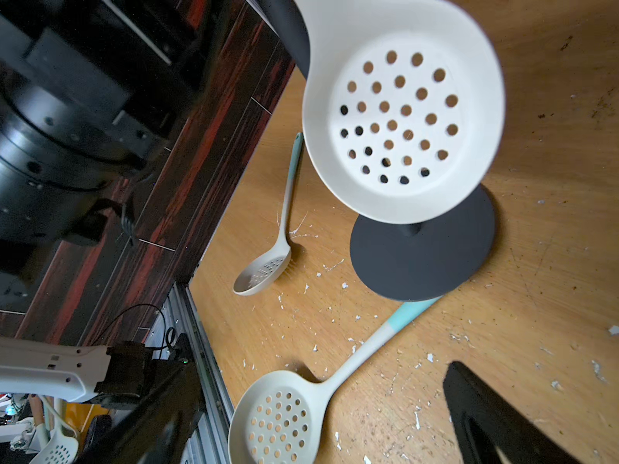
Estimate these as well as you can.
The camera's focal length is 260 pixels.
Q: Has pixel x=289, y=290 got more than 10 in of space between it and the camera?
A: Yes.
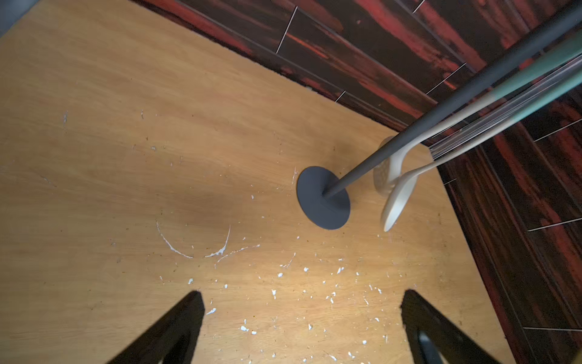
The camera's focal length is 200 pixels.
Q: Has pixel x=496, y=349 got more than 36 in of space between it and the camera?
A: No.
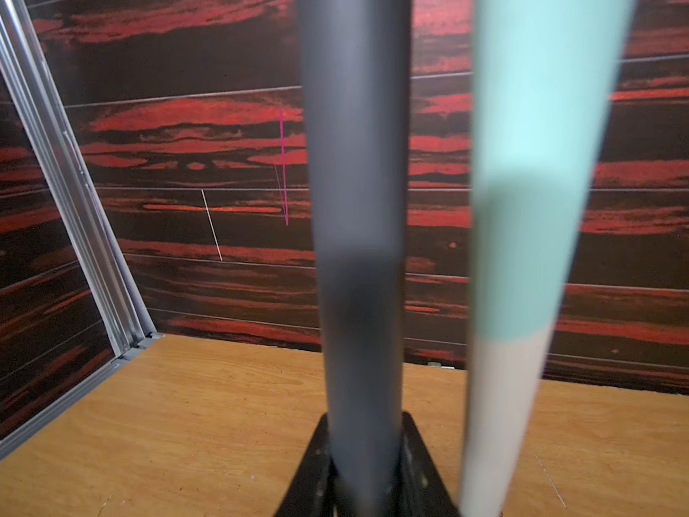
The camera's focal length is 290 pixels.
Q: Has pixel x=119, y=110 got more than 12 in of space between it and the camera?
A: Yes.
